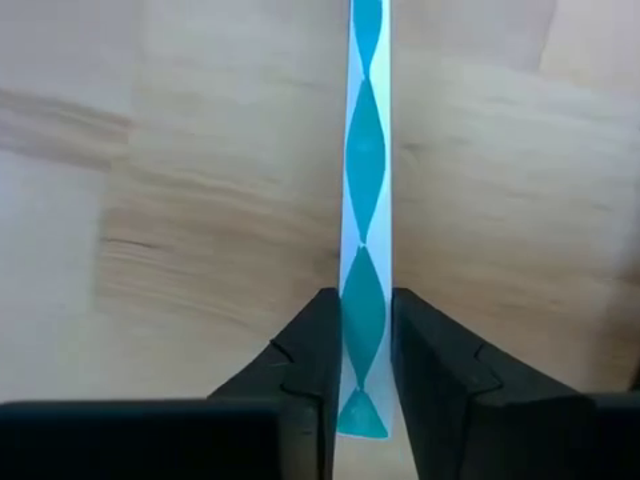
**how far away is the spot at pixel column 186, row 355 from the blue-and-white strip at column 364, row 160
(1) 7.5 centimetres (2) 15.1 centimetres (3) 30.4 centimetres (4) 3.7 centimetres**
1

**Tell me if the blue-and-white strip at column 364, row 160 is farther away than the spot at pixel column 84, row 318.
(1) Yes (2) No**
2

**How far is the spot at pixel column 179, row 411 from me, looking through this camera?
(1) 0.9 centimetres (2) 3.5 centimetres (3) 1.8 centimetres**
2

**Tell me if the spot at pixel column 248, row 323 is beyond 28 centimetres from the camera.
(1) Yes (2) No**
2

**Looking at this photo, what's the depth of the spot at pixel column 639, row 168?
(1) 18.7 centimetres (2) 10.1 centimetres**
2

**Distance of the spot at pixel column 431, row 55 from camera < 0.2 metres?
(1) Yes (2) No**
1

